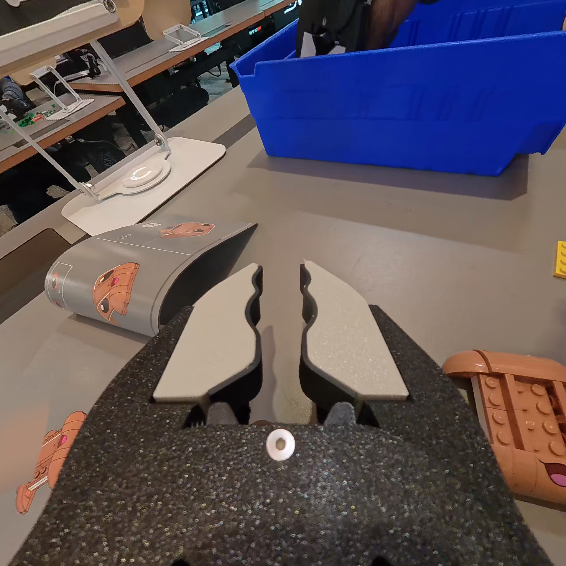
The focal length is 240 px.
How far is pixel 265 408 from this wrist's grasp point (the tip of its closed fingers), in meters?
0.091

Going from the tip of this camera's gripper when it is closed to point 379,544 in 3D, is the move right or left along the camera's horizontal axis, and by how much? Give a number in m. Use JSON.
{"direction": "right", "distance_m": 0.016}

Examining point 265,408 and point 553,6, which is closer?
point 265,408

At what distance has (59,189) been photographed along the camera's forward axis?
198.2cm

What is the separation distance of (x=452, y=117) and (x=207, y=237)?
234 mm

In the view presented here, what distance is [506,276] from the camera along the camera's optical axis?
170 mm

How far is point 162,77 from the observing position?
55.95 inches

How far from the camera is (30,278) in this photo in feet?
0.911

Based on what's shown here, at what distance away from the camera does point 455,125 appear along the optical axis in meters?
0.206

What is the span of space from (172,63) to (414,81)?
172.6 cm

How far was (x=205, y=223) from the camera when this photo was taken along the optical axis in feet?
0.859

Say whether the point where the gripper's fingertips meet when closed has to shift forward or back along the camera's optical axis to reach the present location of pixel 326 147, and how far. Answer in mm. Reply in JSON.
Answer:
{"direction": "forward", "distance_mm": 137}

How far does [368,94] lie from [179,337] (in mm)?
258

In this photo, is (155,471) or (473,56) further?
(473,56)

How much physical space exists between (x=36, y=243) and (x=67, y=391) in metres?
0.260

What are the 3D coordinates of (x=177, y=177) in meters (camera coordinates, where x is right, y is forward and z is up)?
(-0.153, 0.342, 0.152)

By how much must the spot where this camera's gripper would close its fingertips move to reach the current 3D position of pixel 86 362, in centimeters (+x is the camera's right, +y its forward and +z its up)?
(-15.4, 4.3, -7.2)

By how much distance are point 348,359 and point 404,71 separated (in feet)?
0.781

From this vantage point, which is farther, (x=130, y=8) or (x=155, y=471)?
(x=130, y=8)

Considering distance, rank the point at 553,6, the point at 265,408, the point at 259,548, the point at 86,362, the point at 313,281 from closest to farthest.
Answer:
the point at 259,548
the point at 313,281
the point at 265,408
the point at 86,362
the point at 553,6

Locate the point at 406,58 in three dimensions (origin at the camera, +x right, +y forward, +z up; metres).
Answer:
(0.095, 0.183, 0.172)

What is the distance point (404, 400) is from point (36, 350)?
29.8 cm

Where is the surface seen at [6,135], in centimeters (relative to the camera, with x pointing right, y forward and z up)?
(-143.2, 123.1, 76.6)

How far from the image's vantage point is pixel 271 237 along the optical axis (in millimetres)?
240

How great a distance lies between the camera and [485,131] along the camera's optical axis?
7.84 inches

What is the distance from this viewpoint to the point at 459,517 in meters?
0.041

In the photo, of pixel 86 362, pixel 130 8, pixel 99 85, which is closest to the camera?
pixel 86 362
